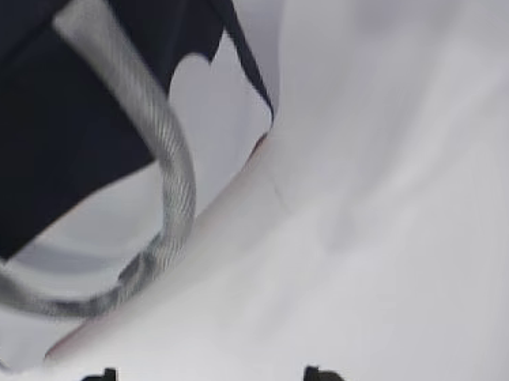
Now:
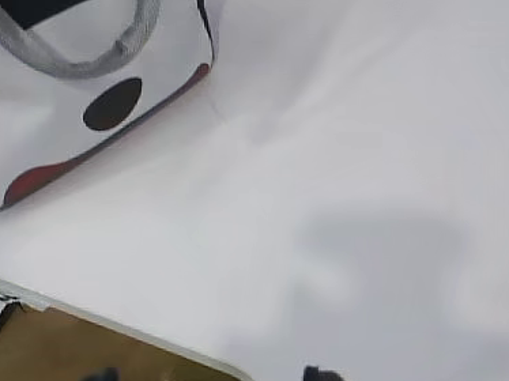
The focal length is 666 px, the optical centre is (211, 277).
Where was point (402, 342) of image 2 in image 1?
out of view
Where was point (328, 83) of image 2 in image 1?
[427, 148]
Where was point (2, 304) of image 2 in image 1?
hidden
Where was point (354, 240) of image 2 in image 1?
out of view
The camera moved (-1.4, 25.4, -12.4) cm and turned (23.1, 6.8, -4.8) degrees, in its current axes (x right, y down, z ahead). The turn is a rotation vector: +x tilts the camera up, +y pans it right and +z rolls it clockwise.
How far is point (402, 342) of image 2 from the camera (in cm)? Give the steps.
Same point in image 1: out of view, so can't triangulate
Estimated depth ≈ 41.8 cm
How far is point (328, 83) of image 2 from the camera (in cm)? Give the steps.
Same point in image 1: (427, 148)
Lens distortion: small
Corrected for the turn = (427, 148) rotated by (-23.1, -6.8, 4.8) degrees = (342, 435)
Shift in y = 435 - 83 = 352 px
Pixels from centre = 435 - 277 = 158 px
Depth = (focal length · move down - pixels from centre · move ahead) / shift = (666 · 25.4 - 158 · (-12.4)) / 352 = (16916.4 - (-1959.2)) / 352 = 18875.6 / 352 = 53.6 cm
